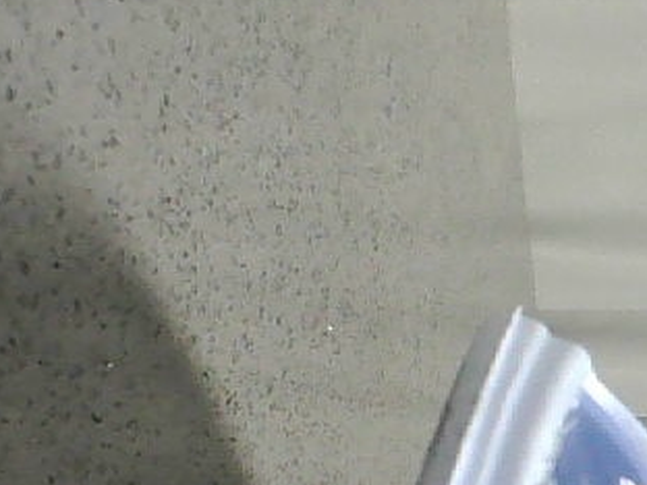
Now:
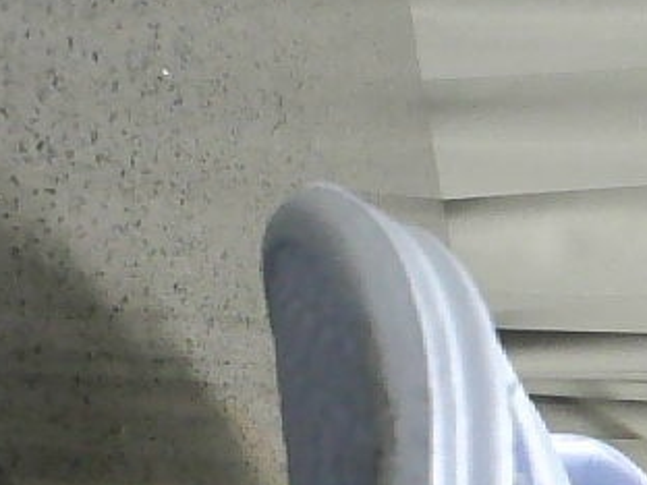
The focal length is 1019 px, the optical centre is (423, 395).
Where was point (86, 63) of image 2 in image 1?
[271, 327]
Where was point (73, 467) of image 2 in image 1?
out of view
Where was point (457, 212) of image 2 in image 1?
hidden
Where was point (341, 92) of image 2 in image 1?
[468, 329]
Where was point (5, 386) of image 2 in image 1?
out of view
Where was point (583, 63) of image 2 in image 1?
out of view
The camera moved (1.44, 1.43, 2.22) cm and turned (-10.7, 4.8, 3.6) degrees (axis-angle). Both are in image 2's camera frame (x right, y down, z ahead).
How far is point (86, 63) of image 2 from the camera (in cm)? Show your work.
Same point in image 1: (271, 327)
Lens distortion: small
Without the rotation = (271, 327) rotated by (10.7, -4.8, -3.6) degrees = (166, 141)
Disparity in x = 166 − 86 = 80 px
Pixels from centre = 166 − 423 = -257 px
Depth = (focal length × move right − pixels from centre × move ahead) ÷ disparity = (1019 × 1.44 − (-257) × 2.22) ÷ 80 = (1467.36 − (-570.54)) ÷ 80 = 2037.9 ÷ 80 = 25.5 cm
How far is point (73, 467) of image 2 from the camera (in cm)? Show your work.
Same point in image 1: out of view, so can't triangulate
Depth ≈ 26.8 cm
